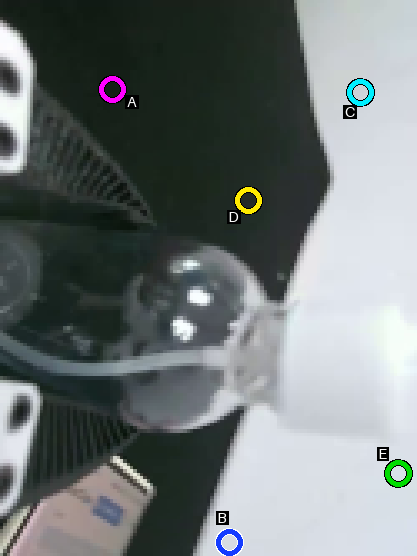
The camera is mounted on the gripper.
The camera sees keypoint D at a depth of 31.2cm.
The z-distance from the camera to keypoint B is 32.0cm.
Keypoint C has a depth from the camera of 64.1cm.
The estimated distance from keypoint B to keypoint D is 27.6cm.
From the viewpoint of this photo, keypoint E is 31.7cm away.
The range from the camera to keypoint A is 18.0cm.
